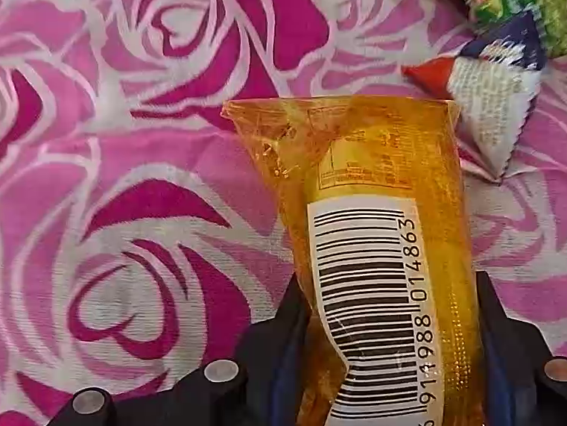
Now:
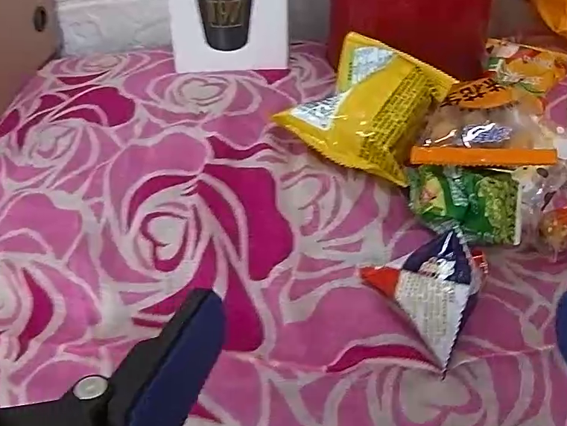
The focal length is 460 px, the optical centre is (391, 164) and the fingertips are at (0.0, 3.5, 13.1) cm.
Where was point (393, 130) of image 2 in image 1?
out of view
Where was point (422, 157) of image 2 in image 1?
out of view
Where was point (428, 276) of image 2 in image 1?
[492, 61]
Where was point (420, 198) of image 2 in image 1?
out of view
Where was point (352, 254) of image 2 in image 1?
[393, 52]
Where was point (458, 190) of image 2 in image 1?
out of view
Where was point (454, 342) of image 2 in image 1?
[513, 146]
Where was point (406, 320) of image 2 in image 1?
[457, 117]
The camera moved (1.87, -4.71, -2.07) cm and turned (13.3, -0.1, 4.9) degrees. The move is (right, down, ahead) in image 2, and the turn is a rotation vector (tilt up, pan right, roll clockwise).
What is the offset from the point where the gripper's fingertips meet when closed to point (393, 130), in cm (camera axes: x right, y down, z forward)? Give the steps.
In image 1: out of view, so can't triangulate
Depth ≈ 25.2 cm
Right of the camera = (x - centre x) × depth / focal length = (393 - 391) × 25.2 / 460 = 0.1 cm
Down from the camera = (y - centre y) × depth / focal length = (130 - 164) × 25.2 / 460 = -1.9 cm
From the fingertips = (right, down, depth) - fingertips = (0.1, -1.9, 25.2) - (0.0, 3.5, 13.1) = (0.1, -5.4, 12.1) cm
Between the fingers? no
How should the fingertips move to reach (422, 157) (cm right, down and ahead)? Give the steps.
In image 1: out of view, so can't triangulate
Depth ≈ 22.4 cm
Right of the camera = (x - centre x) × depth / focal length = (422 - 391) × 22.4 / 460 = 1.5 cm
Down from the camera = (y - centre y) × depth / focal length = (157 - 164) × 22.4 / 460 = -0.3 cm
From the fingertips = (right, down, depth) - fingertips = (1.5, -0.3, 22.4) - (0.0, 3.5, 13.1) = (1.5, -3.8, 9.3) cm
Between the fingers? no
